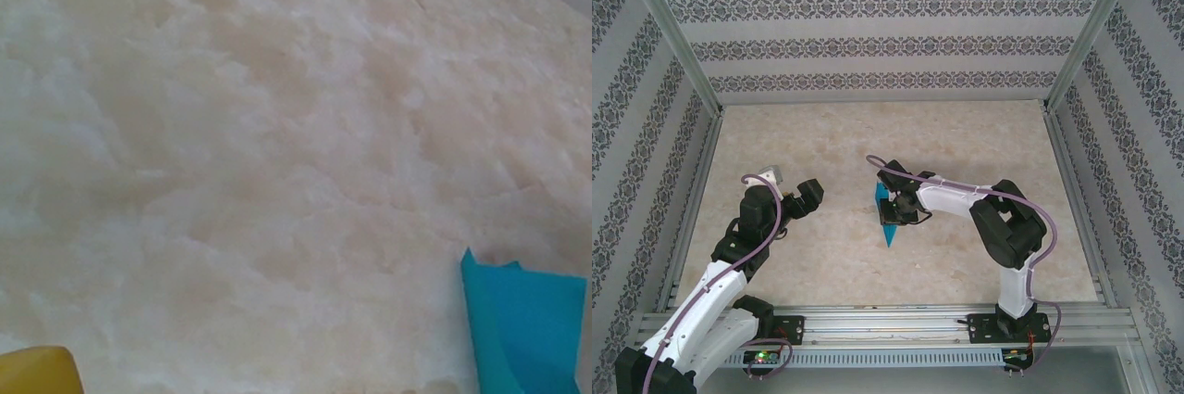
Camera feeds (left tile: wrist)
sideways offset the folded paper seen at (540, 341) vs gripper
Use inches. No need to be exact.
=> 4 in to the right
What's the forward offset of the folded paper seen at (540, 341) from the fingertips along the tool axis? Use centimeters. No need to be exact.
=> 22 cm
